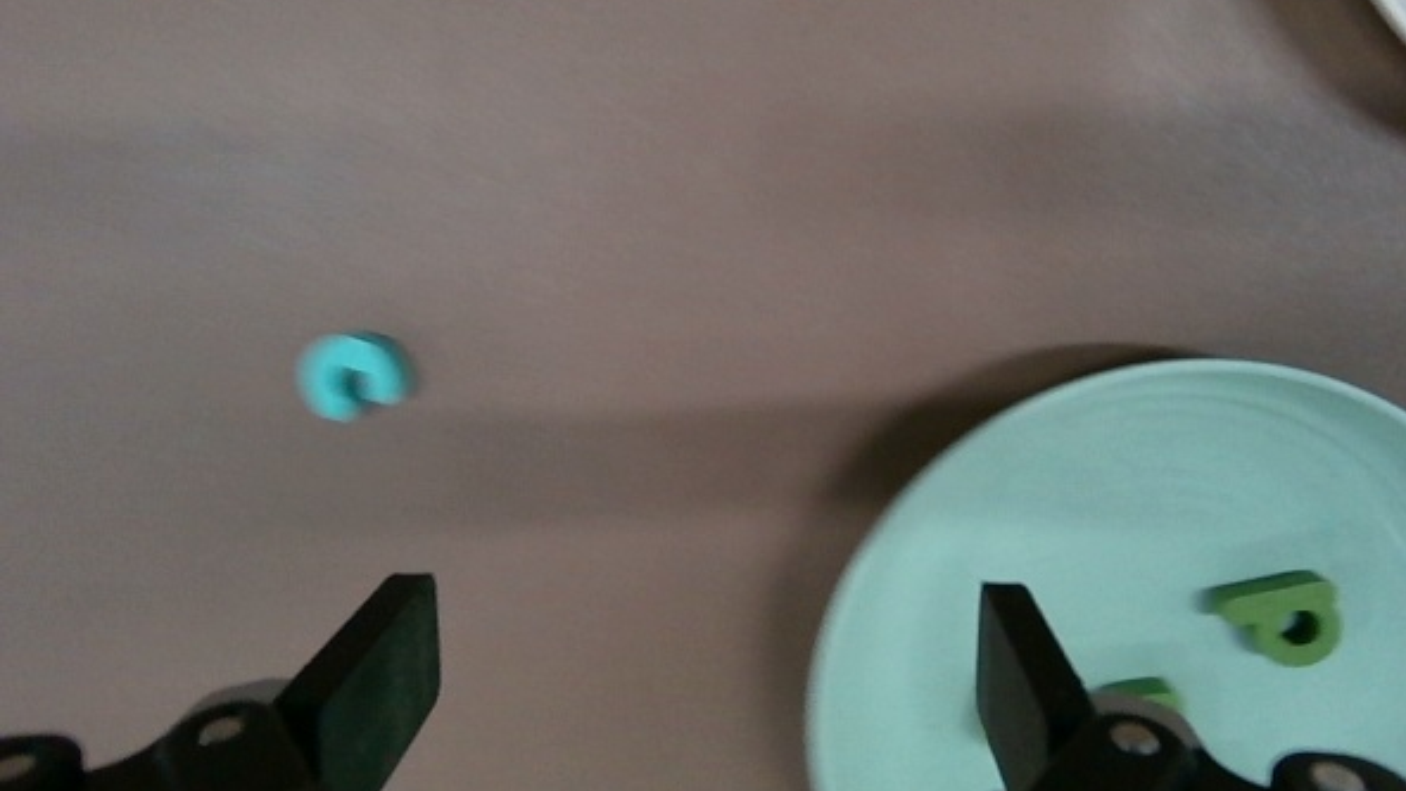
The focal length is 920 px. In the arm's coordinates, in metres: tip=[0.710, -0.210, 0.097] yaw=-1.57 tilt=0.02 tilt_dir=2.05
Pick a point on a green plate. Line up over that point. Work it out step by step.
Green plate: at (1136, 488)
Where the gripper would land: (736, 465)
Offset right in the image ≈ 0.111 m
Offset up in the image ≈ -0.006 m
Image right, in the arm's axes = (cos(yaw), sin(yaw)) = (cos(-1.57), sin(-1.57)) = (0.001, -1.000)
Image up, in the arm's axes = (-sin(yaw), cos(yaw)) = (1.000, 0.001)
Move = offset right * image right + offset up * image up = 0.111 * (0.001, -1.000) + (-0.006) * (1.000, 0.001) = (-0.006, -0.111) m
Target = tip + move = (0.710, -0.210) + (-0.006, -0.111) = (0.704, -0.321) m
Distance to move = sqrt((-0.006)^2 + (-0.111)^2) = 0.111 m
Lined up to begin with (within 0.02 m)? 0.111 >= 0.02, so no
